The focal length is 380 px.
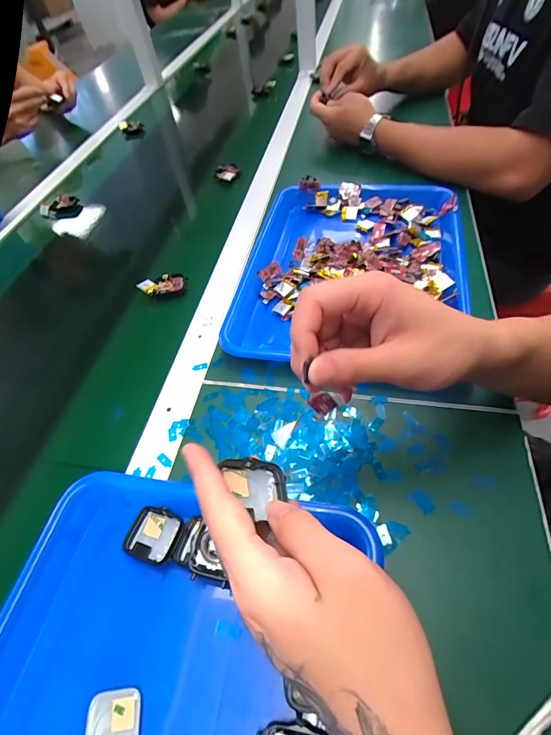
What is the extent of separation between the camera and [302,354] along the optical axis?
0.222 m

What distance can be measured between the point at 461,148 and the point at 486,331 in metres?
0.433

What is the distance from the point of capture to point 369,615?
5.67 inches

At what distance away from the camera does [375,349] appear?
22.3 centimetres

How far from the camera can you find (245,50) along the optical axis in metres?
1.661

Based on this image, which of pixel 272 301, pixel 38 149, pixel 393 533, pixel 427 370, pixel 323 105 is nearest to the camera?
pixel 427 370

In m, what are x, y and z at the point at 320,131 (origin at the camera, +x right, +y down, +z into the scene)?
(0.079, -0.415, 0.662)

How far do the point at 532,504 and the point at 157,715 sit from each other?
11.63 inches

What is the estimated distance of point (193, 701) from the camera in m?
0.236

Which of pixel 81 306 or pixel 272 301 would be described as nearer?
pixel 272 301

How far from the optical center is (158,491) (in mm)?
302

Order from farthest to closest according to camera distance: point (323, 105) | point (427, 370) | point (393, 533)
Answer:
1. point (323, 105)
2. point (393, 533)
3. point (427, 370)

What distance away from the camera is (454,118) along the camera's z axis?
2.283ft

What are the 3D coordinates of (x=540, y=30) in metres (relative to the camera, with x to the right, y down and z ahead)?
(0.336, -0.427, 0.477)

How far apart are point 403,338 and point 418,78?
0.737 m

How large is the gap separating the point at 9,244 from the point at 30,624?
660 millimetres

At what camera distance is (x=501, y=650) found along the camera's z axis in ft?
0.794

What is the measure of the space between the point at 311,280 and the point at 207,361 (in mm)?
159

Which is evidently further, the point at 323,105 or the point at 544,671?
the point at 323,105

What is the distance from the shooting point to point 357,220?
0.528 metres

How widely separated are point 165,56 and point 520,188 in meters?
1.827

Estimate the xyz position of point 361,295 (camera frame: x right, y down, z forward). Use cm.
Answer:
(5.0, -4.1, 21.7)
